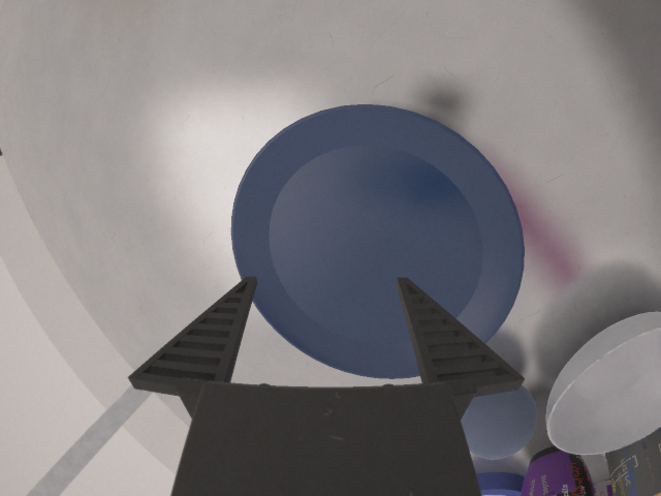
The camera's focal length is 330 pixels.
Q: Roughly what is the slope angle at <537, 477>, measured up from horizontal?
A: about 79°
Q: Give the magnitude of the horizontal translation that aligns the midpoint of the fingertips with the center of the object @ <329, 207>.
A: about 24 millimetres
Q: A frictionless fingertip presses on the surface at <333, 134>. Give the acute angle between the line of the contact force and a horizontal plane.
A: about 61°
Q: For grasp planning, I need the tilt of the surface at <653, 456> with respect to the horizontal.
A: about 90°
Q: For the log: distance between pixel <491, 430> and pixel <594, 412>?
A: about 137 millimetres
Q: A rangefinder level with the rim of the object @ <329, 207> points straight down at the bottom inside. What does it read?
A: about 14 millimetres
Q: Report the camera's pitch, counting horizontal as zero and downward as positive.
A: about 59°
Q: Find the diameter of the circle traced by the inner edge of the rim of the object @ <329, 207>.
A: about 201 millimetres
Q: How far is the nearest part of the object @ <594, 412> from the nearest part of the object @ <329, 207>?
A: about 64 millimetres
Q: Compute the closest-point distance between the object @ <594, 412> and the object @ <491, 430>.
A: about 7 millimetres
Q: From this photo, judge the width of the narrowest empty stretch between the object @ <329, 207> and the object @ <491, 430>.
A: about 29 millimetres
